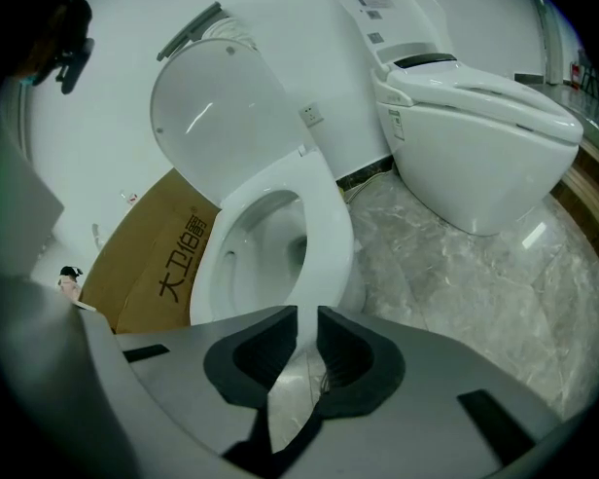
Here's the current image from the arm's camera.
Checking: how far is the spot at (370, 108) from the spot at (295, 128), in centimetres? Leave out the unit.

48.1

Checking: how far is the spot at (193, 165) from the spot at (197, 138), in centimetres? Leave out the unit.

7.8

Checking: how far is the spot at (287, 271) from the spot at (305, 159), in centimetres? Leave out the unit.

30.9

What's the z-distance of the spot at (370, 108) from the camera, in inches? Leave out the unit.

18.3

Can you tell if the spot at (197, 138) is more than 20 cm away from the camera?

Yes

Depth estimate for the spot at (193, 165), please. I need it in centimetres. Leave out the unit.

33.4

